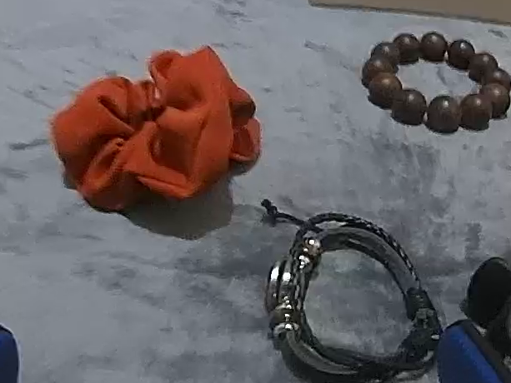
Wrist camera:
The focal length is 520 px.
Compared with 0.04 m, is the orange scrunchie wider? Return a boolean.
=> true
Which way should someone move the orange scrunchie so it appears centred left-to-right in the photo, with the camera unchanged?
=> right
